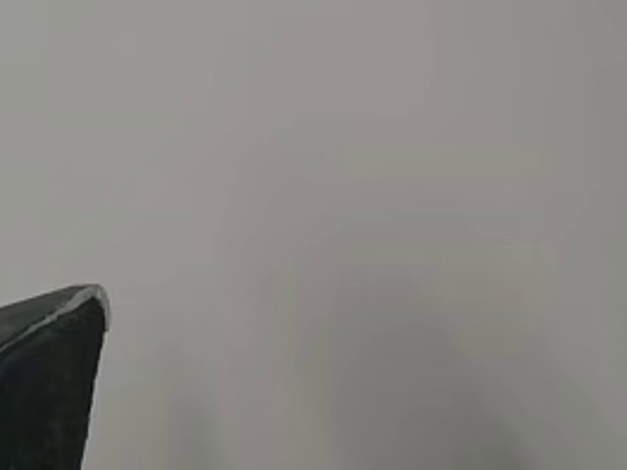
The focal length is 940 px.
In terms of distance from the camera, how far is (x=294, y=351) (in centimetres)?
14.6

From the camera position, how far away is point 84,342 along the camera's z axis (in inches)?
3.80

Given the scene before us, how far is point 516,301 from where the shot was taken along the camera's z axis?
149 millimetres

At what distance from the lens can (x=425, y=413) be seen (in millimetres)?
141

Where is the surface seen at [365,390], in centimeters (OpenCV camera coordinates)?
(0.8, 2.3, 14.3)

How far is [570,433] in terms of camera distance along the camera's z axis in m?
0.139

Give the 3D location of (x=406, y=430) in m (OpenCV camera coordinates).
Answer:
(0.014, 0.029, 0.140)

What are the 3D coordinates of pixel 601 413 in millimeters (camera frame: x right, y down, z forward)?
(43, 27, 140)

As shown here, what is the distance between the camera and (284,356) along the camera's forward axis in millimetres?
145

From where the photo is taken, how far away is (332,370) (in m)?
0.145

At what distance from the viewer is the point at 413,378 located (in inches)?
5.67

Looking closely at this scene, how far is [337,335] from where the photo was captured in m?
0.147
